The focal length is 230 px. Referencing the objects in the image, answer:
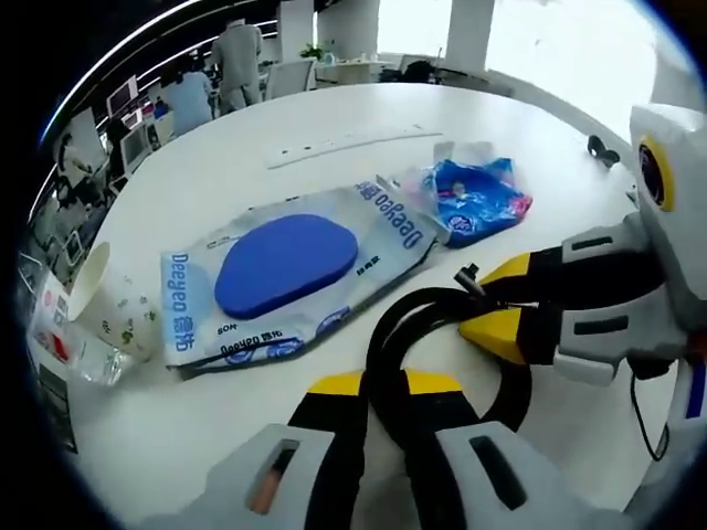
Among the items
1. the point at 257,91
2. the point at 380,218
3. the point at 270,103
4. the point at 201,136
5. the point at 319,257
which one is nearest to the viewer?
the point at 319,257

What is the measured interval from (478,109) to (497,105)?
0.276m

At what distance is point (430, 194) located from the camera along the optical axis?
17.6cm

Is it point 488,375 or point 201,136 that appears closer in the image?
point 488,375

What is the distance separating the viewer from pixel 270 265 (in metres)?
0.152

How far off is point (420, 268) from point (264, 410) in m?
0.143

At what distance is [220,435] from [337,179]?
256mm

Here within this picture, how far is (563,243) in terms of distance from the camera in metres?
0.106

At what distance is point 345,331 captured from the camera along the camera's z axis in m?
0.141

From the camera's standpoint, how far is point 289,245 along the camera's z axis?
16.3 centimetres

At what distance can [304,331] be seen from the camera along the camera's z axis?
0.431 feet

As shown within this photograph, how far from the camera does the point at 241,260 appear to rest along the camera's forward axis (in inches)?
6.07

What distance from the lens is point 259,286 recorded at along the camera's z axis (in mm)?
143

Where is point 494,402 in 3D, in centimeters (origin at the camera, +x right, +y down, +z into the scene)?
(7.4, 8.1, 11.5)

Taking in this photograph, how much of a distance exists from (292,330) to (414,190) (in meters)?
0.146

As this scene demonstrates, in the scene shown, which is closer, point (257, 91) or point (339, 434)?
point (339, 434)

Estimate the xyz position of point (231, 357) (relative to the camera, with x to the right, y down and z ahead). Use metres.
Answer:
(-0.088, 0.052, 0.117)
